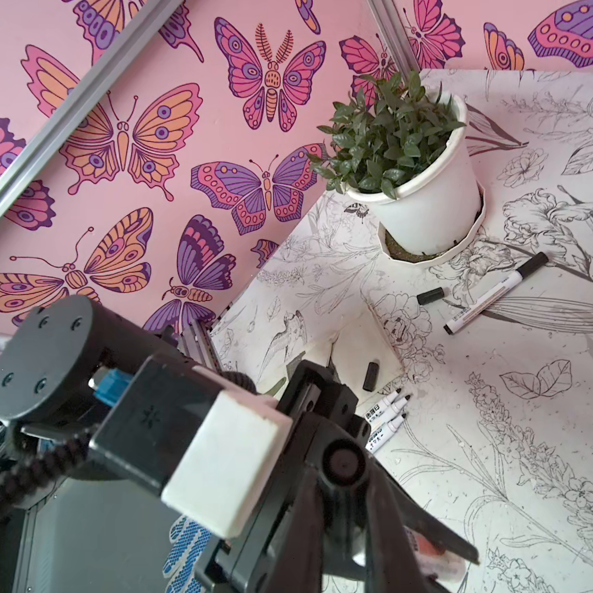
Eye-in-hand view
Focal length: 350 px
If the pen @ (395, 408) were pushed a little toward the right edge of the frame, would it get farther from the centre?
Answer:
yes
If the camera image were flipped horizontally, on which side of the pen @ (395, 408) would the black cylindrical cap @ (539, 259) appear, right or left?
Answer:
left
